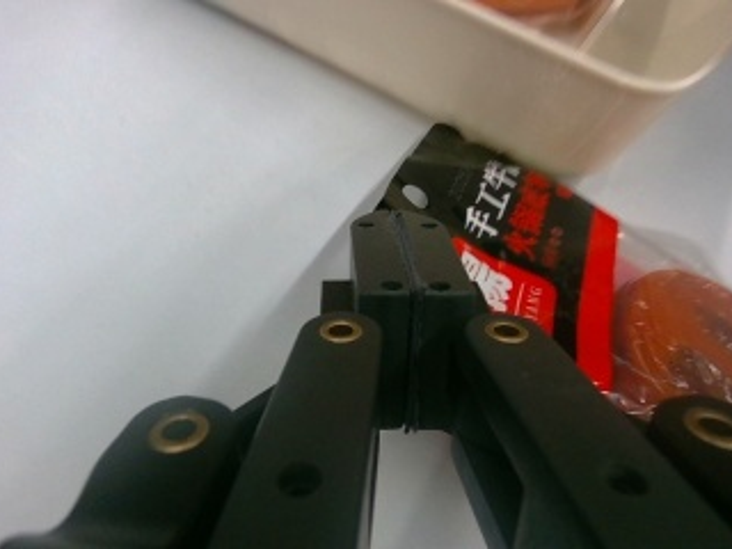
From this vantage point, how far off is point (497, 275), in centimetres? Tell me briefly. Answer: Approximately 13.9 cm.
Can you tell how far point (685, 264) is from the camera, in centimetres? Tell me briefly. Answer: I'd say 18.8 cm.
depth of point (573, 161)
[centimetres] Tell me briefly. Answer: It's roughly 16.8 cm from the lens.
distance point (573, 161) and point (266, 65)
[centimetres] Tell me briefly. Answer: approx 12.7 cm
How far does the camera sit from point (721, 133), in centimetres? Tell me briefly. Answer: About 23.4 cm from the camera.
